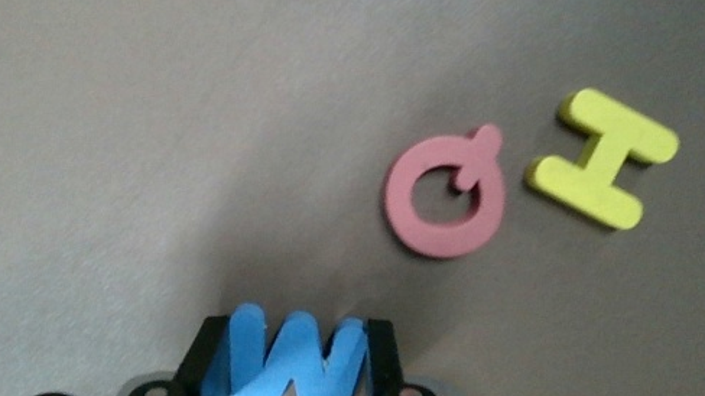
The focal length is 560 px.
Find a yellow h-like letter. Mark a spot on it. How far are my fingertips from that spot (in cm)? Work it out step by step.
Where the fingertips would meet: at (297, 366), depth ≈ 16.4 cm
Yellow h-like letter: at (621, 133), depth ≈ 14.9 cm
Forward = object depth - fingertip depth = 14.9 - 16.4 = -1.5 cm
Right of the fingertips ≈ 8.8 cm
Down from the fingertips ≈ -6.8 cm
Straight-line distance = sqrt(forward^2 + right^2 + down^2) = sqrt((-1.5)^2 + 8.8^2 + (-6.8)^2) = 11.2 cm
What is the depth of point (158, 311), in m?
0.16
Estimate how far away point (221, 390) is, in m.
0.15
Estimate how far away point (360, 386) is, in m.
0.16
